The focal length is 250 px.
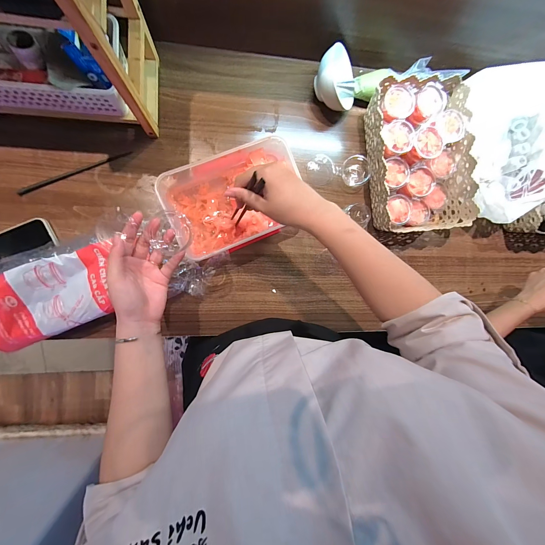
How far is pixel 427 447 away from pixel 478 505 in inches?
1.26

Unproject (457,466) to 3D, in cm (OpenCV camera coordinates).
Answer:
(11.4, 11.9, 15.6)

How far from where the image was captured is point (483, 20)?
1.511ft

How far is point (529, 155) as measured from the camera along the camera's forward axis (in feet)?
1.785

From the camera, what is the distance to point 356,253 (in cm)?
32.7

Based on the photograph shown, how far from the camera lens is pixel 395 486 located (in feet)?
0.518

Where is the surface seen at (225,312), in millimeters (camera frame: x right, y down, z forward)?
(-100, 85, 541)

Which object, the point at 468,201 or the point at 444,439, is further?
the point at 468,201

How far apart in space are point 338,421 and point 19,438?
5.852ft

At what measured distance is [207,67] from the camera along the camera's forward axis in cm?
52.6

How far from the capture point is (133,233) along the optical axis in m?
0.359

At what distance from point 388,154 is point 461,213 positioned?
8.19 inches

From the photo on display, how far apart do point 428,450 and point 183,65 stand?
705mm

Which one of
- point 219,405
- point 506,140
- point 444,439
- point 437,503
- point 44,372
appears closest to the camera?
point 437,503

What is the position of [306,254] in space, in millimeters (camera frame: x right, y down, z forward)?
(76, -40, 566)

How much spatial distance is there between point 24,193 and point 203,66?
43.1 centimetres

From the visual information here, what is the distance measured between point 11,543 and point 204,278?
5.124 feet

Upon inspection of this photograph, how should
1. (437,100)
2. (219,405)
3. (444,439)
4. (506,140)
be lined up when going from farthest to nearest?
(506,140) → (437,100) → (219,405) → (444,439)

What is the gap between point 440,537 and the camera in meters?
0.138

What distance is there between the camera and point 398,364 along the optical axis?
0.223 meters

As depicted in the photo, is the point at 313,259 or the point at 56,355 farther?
the point at 56,355

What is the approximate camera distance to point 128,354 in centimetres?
34.1

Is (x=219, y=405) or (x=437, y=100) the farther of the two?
(x=437, y=100)
